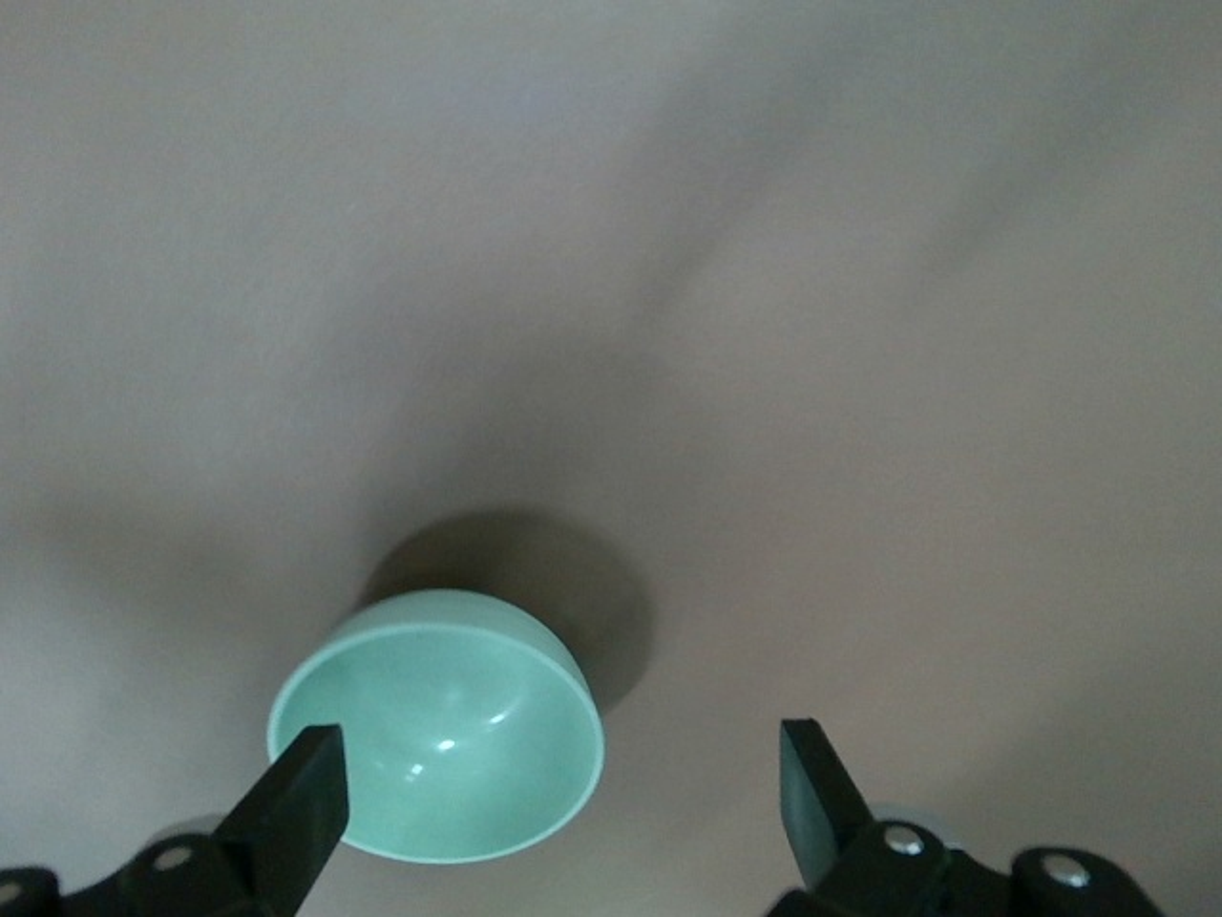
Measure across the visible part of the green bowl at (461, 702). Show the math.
Real size ≈ 12.1 cm
Opposite edges: (346, 621), (540, 840)
Size in pixels = √((540 - 346)² + (840 - 621)²) = 293 px
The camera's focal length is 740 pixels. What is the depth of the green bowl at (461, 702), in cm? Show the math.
Distance = focal length · real size / size in pixels = 740 · 12.1 / 293 = 30.6 cm
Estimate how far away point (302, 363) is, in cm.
27.9
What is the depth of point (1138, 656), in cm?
37.3
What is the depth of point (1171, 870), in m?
0.447
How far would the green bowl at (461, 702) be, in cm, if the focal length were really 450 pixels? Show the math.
Distance = focal length · real size / size in pixels = 450 · 12.1 / 293 = 18.6 cm
